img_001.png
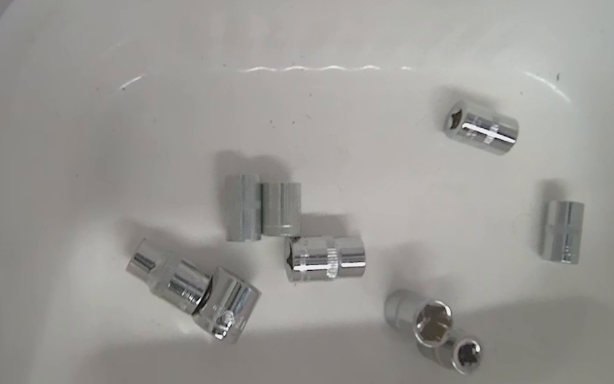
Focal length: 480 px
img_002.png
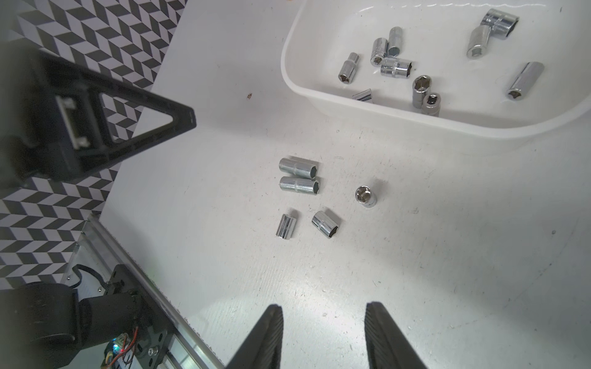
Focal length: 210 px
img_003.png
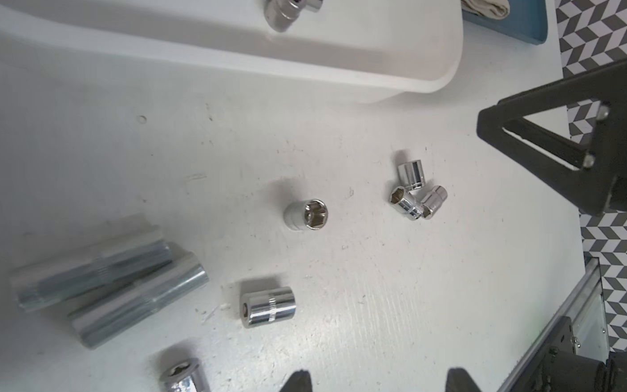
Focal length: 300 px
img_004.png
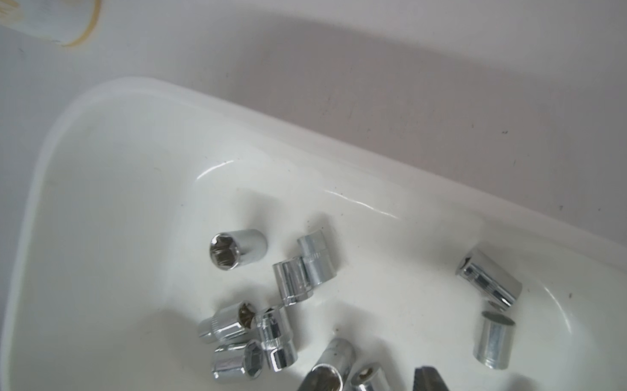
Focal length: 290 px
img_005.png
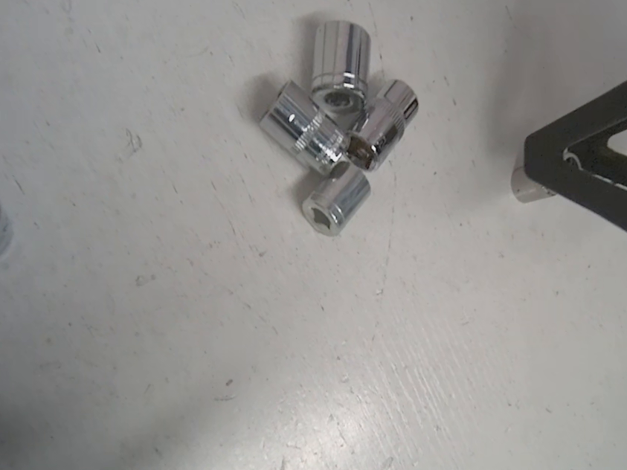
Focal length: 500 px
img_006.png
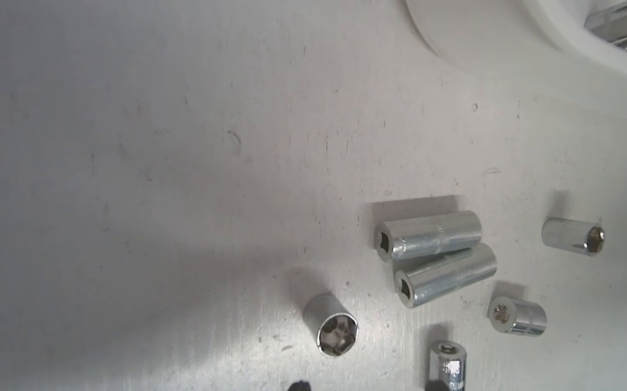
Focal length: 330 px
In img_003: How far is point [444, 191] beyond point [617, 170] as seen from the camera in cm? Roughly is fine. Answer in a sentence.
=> Taking point [617, 170] as the reference, point [444, 191] is farther away by 14 cm.
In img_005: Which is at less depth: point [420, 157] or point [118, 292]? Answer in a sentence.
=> Checking point [420, 157] against point [118, 292], the one with less depth is point [118, 292].
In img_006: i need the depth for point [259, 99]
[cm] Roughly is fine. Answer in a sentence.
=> Along the camera's viewing axis, point [259, 99] is 12 cm out.
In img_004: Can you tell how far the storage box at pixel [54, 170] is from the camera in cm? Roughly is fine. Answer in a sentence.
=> The camera sees the storage box at pixel [54, 170] at a depth of 13 cm.
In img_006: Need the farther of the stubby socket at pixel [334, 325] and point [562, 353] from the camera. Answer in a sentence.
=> Between the stubby socket at pixel [334, 325] and point [562, 353], the one lying at greater depth is point [562, 353].
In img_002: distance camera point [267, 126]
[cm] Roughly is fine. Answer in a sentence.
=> The depth at point [267, 126] is 29 cm.
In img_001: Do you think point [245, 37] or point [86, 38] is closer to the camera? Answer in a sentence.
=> Of point [245, 37] and point [86, 38], the shallower in depth is point [86, 38].
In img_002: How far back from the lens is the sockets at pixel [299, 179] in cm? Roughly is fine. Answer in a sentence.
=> The sockets at pixel [299, 179] are at a depth of 24 cm.
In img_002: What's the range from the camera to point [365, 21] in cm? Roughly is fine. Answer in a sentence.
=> In camera coordinates, point [365, 21] has a depth of 25 cm.
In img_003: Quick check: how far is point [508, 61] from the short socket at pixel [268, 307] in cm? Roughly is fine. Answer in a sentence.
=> The distance from point [508, 61] to the short socket at pixel [268, 307] is 41 cm.
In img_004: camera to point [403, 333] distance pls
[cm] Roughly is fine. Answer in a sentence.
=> The distance between the camera and point [403, 333] comes out to 14 cm.
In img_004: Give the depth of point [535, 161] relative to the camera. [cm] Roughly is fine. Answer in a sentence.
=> The depth at point [535, 161] is 12 cm.
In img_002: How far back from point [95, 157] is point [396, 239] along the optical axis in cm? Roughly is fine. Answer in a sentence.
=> The depth gap between point [95, 157] and the farther point [396, 239] is 6 cm.
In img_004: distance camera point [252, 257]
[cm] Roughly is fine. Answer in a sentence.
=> The camera sees point [252, 257] at a depth of 16 cm.
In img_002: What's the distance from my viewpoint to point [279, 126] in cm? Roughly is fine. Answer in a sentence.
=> Measured from the camera, point [279, 126] is 28 cm away.
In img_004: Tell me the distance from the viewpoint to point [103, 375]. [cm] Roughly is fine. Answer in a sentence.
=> In camera coordinates, point [103, 375] has a depth of 16 cm.
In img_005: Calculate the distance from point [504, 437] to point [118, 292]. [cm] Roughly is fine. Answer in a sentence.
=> A string stretched from point [504, 437] to point [118, 292] would measure 16 cm.
